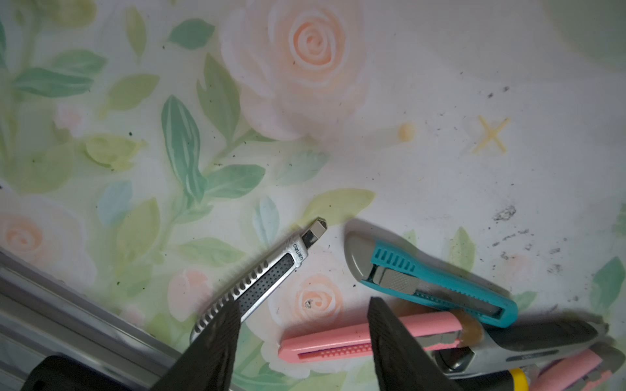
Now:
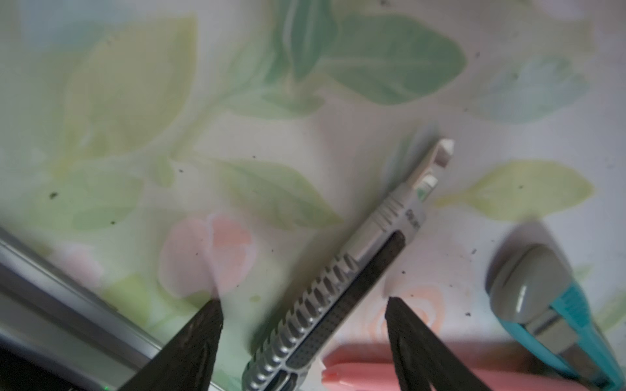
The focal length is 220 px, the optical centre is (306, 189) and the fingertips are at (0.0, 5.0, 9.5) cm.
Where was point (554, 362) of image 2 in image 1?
[420, 300]
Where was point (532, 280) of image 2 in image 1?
[354, 252]
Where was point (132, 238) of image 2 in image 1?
[153, 294]
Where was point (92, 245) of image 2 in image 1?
[137, 303]
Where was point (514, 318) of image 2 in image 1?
[360, 277]
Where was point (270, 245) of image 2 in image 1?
[217, 277]
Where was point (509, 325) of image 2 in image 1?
[363, 282]
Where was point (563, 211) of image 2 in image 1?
[365, 208]
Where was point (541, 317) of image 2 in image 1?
[377, 272]
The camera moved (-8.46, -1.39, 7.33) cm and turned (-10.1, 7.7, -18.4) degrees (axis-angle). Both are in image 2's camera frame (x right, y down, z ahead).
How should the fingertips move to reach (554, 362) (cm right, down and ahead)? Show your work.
Match in image 1: (420, 300)
Lens distortion: small
Corrected for the turn = (420, 300) rotated by (10.1, -7.7, 18.4) degrees = (349, 273)
Parallax in x = 349 - 554 = -205 px
Pixels from centre = 349 - 306 = 43 px
Depth = (focal length × move right - pixels from centre × move ahead) / parallax = (220 × (-8.46) - 43 × 7.33) / (-205) = (-1861.2 - 315.19) / (-205) = -2176.39 / (-205) = 10.6 cm
Right of the camera ≈ 12.0 cm
Down from the camera ≈ 7.8 cm
From the fingertips = (right, down, depth) - fingertips = (12.0, 7.8, 10.6) - (0.0, 5.0, 9.5) = (12.0, 2.8, 1.1) cm
Between the fingers? no
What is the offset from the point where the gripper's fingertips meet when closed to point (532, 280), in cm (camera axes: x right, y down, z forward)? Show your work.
Match in image 1: (354, 252)
Lens distortion: small
Corrected for the turn = (354, 252) rotated by (10.1, -7.7, 18.4) degrees = (308, 218)
Parallax in x = 308 - 532 = -224 px
Pixels from centre = 308 - 306 = 2 px
Depth = (focal length × move right - pixels from centre × move ahead) / parallax = (220 × (-8.46) - 2 × 7.33) / (-224) = (-1861.2 - 14.66) / (-224) = -1875.86 / (-224) = 8.4 cm
Right of the camera ≈ 8.7 cm
Down from the camera ≈ 3.2 cm
From the fingertips = (right, down, depth) - fingertips = (8.7, 3.2, 8.4) - (0.0, 5.0, 9.5) = (8.7, -1.8, -1.1) cm
Between the fingers? no
